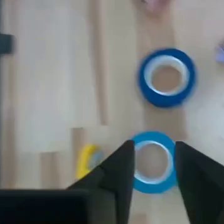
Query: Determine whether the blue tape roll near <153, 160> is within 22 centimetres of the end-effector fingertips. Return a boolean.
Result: True
